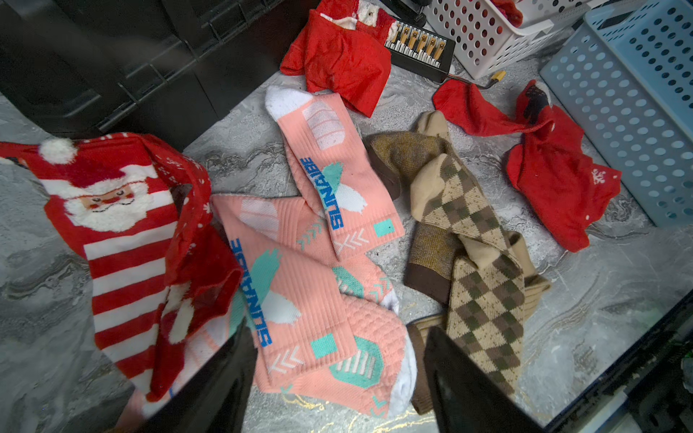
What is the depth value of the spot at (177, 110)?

23.3 centimeters

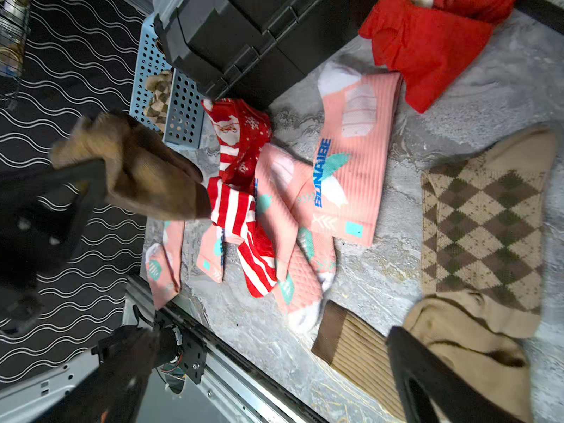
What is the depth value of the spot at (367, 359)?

28.0 centimeters

